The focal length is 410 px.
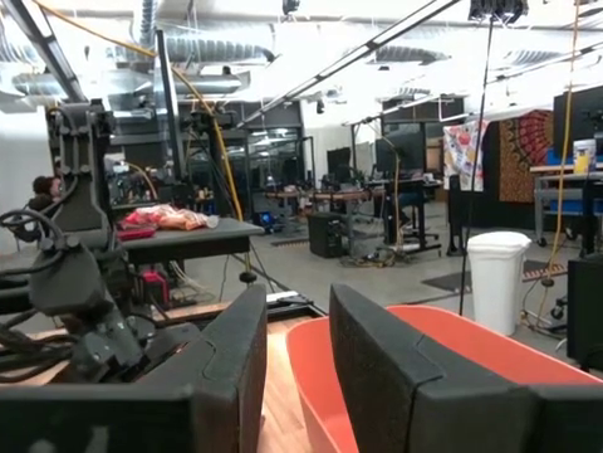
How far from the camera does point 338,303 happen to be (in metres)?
0.10

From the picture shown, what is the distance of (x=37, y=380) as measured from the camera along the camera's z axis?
0.59 meters

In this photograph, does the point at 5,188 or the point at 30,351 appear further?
the point at 5,188

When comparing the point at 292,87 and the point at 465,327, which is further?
the point at 292,87

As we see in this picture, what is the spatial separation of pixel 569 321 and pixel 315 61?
4.11 m

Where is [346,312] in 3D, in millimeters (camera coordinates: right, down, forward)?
(9, 19, 90)

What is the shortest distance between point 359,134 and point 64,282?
17.494 ft

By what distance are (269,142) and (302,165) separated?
53.5 centimetres

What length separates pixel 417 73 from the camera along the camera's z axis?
5.40 metres

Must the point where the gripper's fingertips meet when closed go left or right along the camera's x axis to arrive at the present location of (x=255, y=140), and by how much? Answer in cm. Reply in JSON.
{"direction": "left", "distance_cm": 62.8}

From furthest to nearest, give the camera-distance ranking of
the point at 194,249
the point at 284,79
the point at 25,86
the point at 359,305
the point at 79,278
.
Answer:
the point at 284,79 → the point at 25,86 → the point at 194,249 → the point at 79,278 → the point at 359,305

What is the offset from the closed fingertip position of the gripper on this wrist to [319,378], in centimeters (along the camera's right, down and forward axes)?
(1.8, 14.5, 33.3)

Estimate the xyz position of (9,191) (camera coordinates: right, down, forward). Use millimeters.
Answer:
(-3473, -412, 4502)

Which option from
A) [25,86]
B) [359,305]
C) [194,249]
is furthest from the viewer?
[25,86]

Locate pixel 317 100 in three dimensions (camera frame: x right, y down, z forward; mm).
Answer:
(192, -1664, 5407)

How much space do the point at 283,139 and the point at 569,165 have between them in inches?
135.64

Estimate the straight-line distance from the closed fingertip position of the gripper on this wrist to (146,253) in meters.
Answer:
0.96

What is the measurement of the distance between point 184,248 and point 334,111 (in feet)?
15.70

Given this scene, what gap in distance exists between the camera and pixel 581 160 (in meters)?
2.59

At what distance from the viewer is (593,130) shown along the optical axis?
2504 mm

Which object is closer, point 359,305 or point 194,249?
point 359,305

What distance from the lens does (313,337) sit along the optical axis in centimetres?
44.7

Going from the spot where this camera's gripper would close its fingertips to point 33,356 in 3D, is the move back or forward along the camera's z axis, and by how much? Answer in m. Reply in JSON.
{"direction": "forward", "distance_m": 0.525}

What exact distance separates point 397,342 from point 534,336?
284.0 centimetres

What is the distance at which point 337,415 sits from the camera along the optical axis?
0.44 metres

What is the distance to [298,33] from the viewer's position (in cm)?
455.2

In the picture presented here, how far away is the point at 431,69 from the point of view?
5359mm
